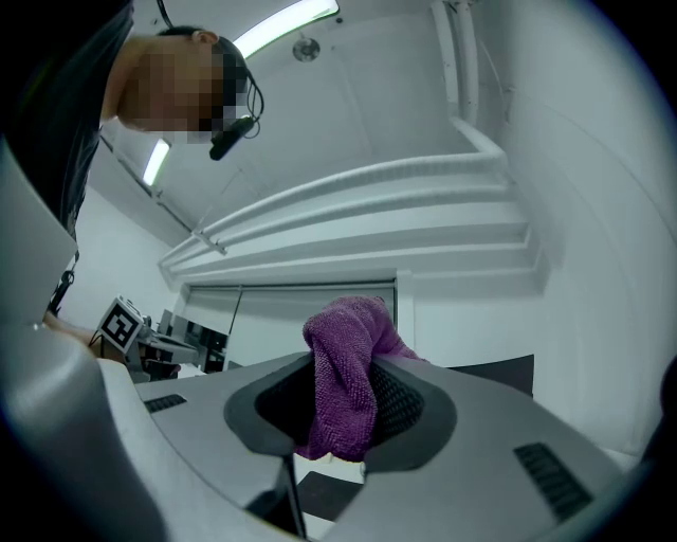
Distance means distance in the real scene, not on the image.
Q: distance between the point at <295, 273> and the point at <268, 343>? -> roughly 27.6 in
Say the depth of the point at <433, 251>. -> Looks like 38.9 in.
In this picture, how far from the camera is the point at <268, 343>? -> The camera is 51.4 in from the point at <268, 343>.
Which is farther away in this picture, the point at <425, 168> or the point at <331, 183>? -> The point at <331, 183>, by depth.
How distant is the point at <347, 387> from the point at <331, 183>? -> Estimated: 33.2 in.
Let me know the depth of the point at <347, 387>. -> Its depth is about 3.0 in.
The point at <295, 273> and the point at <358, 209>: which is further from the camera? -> The point at <295, 273> is farther.
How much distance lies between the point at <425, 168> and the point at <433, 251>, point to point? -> About 22.1 in, straight-line.
